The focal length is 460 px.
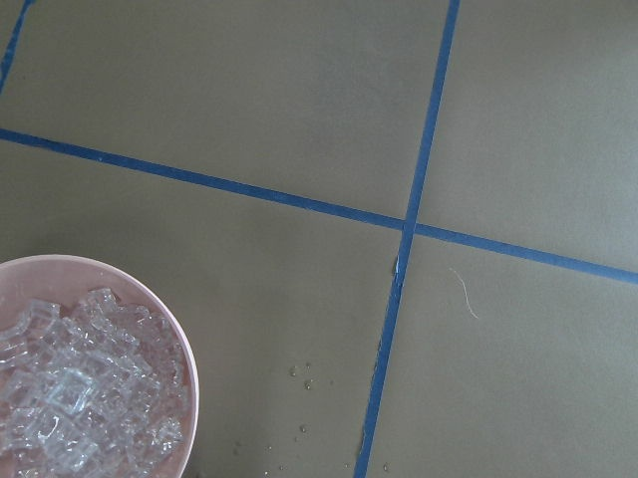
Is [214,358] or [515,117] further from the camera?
[515,117]

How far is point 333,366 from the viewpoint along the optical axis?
0.40 meters

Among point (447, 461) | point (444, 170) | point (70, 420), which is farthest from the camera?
point (444, 170)

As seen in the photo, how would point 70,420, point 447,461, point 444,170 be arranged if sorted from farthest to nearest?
point 444,170
point 447,461
point 70,420

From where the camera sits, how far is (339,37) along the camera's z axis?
1.468 feet

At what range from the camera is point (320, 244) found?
0.42m

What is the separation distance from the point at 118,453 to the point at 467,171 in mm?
375

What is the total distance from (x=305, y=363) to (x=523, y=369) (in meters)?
0.19

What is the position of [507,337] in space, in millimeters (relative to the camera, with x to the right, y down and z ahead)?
(167, 89, 410)

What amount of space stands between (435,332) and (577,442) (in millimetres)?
155

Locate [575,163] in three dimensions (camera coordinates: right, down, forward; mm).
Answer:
(243, -70, 437)

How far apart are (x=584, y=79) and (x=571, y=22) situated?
0.06m

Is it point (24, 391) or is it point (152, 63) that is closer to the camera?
point (24, 391)

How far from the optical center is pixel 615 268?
424 millimetres

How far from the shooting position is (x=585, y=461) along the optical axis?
39.7 cm

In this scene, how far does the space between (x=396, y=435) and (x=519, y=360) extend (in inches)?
5.02

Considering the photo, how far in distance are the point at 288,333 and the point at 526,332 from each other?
0.21 metres

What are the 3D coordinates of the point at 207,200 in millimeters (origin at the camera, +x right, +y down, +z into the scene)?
(-102, -33, 419)

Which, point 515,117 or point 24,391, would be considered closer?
point 24,391

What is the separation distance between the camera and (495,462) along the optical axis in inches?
15.50

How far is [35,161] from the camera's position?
0.42 m

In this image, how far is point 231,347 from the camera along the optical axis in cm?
40.0

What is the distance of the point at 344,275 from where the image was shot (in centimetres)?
41.3
